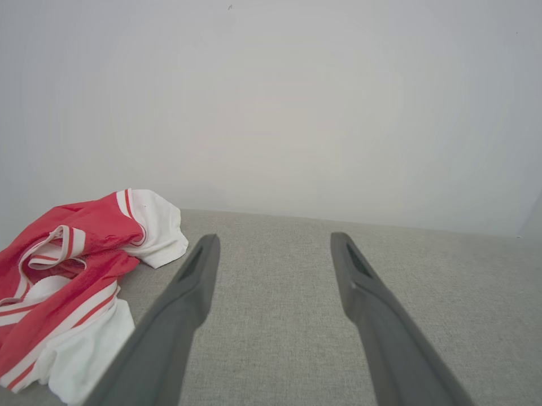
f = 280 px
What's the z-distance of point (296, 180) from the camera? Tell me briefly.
It's roughly 60.3 cm from the lens.
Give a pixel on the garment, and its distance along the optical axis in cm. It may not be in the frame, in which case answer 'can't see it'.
(71, 270), 25.6 cm
